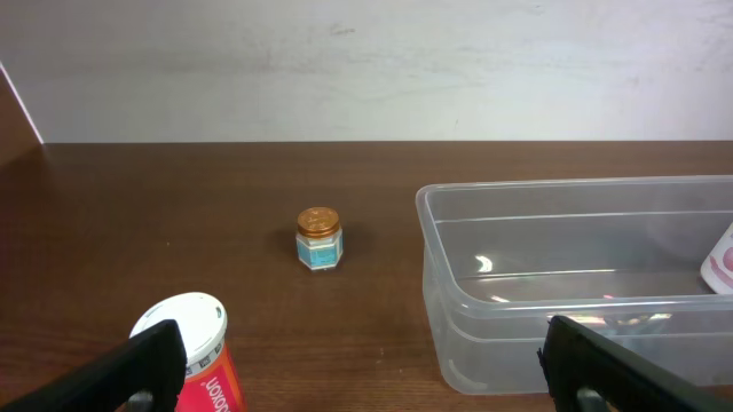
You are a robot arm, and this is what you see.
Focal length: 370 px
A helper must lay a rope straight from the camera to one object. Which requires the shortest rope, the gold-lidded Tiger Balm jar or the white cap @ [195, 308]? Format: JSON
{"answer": "the white cap"}

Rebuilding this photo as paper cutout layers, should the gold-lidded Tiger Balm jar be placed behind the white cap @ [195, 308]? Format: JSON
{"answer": "yes"}

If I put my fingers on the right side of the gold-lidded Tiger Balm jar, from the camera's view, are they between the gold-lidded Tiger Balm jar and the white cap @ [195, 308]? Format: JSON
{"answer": "no"}

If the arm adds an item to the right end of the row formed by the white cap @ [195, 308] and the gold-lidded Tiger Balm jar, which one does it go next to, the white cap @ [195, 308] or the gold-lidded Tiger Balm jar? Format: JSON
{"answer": "the gold-lidded Tiger Balm jar"}

